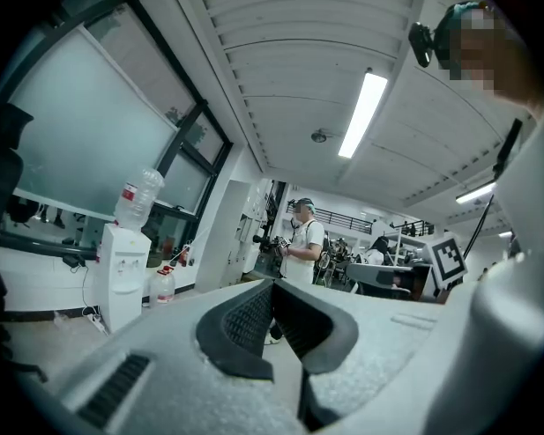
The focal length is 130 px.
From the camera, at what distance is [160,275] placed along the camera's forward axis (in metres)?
1.057

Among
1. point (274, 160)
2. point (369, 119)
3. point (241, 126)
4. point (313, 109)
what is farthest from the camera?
point (274, 160)

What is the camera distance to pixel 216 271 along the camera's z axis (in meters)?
1.845

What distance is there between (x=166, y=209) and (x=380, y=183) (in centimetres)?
409.2

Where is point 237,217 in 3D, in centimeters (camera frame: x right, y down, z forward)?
(-52.0, -0.6, 197.7)

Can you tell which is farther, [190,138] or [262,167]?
[262,167]

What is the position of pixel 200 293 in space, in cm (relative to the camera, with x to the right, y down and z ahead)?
(-111.7, 120.3, 179.2)

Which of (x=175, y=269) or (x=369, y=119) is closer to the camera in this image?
(x=369, y=119)

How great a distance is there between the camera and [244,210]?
81.01 inches

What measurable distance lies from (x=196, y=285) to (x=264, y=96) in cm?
303.8

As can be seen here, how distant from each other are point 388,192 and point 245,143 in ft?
11.803

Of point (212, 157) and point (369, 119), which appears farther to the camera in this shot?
point (212, 157)

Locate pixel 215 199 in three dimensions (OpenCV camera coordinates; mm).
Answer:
(-936, -298, 2103)

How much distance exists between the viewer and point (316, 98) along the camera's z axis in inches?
51.51

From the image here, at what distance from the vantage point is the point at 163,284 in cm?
104.8

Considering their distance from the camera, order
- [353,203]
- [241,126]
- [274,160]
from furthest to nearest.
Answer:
[353,203], [274,160], [241,126]

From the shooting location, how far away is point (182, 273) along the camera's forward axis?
1587mm

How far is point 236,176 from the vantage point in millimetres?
2348

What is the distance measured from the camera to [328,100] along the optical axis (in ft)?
4.222

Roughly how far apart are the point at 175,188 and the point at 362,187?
3940mm

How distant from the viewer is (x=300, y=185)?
3.352m

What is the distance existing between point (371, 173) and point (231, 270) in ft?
10.959

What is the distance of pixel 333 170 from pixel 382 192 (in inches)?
60.16
